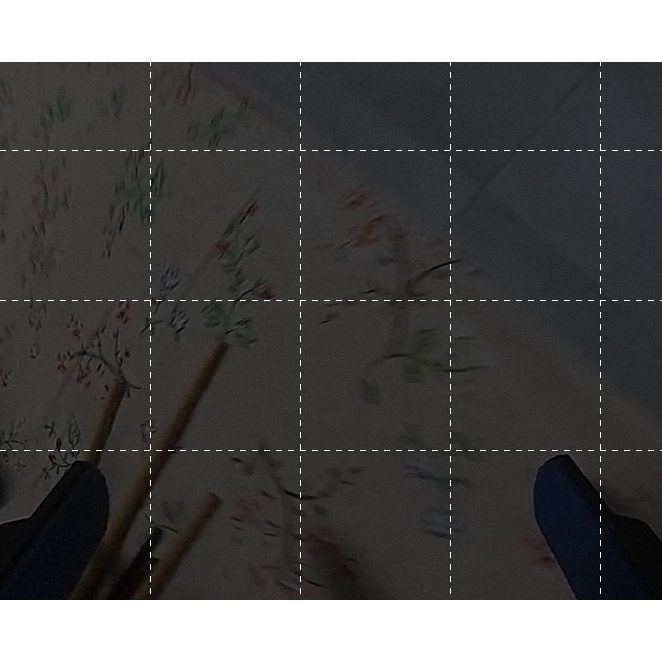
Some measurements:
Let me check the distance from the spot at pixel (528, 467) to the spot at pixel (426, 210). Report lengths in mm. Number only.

412

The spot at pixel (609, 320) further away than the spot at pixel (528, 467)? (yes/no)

Yes.

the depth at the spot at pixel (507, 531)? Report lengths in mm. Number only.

136

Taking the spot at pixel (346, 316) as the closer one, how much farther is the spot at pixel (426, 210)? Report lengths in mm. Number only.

345

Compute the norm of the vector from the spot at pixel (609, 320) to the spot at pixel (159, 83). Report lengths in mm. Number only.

395

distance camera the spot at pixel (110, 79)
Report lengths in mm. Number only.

264

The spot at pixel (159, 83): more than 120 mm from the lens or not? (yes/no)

Yes.

